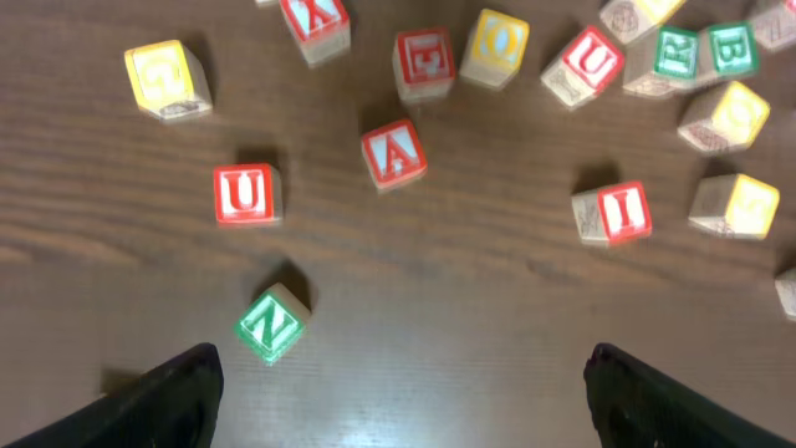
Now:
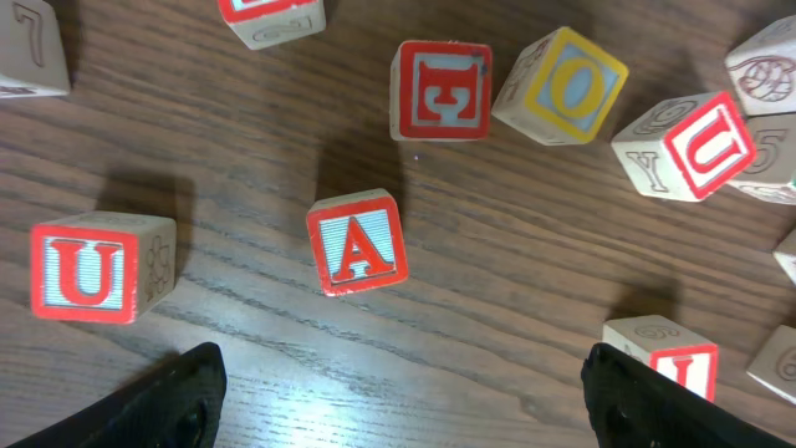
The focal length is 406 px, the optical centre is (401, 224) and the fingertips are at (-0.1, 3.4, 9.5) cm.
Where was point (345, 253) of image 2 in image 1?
[388, 156]
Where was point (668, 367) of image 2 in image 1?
[612, 202]
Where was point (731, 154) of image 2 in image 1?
[608, 59]
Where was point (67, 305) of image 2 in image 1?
[235, 212]
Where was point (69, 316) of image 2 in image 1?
[236, 219]
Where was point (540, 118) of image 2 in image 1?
[484, 62]
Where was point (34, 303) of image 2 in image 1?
[217, 213]
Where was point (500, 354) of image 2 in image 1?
[504, 231]
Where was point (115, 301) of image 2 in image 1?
[260, 207]
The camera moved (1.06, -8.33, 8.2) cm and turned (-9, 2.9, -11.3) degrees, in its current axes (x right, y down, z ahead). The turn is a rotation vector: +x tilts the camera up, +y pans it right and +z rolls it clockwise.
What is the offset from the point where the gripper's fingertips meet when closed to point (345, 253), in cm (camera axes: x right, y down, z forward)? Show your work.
In image 1: (388, 156)
Lens distortion: small
With the camera's turn undone = (388, 156) rotated by (9, -2.9, 11.3) degrees = (387, 85)
Disparity in y = 85 − 253 = -168 px
Pixels from centre = 85 − 224 = -139 px
Depth = (focal length × move down − pixels from centre × move ahead) / disparity = (406 × (-8.33) − (-139) × 8.2) / (-168) = (-3381.98 − (-1139.8)) / (-168) = -2242.18 / (-168) = 13.3 cm
Right of the camera = (x − centre x) × depth / focal length = (345 − 401) × 13.3 / 406 = -1.8 cm
Down from the camera = (y − centre y) × depth / focal length = (253 − 224) × 13.3 / 406 = 1.0 cm
From the fingertips = (right, down, depth) − fingertips = (-1.8, 1.0, 13.3) − (-0.1, 3.4, 9.5) = (-1.7, -2.4, 3.8) cm
Between the fingers? no
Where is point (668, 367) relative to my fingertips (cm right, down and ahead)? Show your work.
In image 1: (612, 202)
Lens distortion: small
With the camera's turn undone = (612, 202) rotated by (9, -2.9, 11.3) degrees = (596, 178)
Disparity in y = 178 − 367 = -189 px
Pixels from centre = 178 − 224 = -46 px
Depth = (focal length × move down − pixels from centre × move ahead) / disparity = (406 × (-8.33) − (-46) × 8.2) / (-189) = (-3381.98 − (-377.2)) / (-189) = -3004.78 / (-189) = 15.9 cm
Right of the camera ≈ 10.6 cm
Down from the camera ≈ 5.7 cm
From the fingertips = (right, down, depth) − fingertips = (10.6, 5.7, 15.9) − (-0.1, 3.4, 9.5) = (10.7, 2.3, 6.4) cm
Between the fingers? no
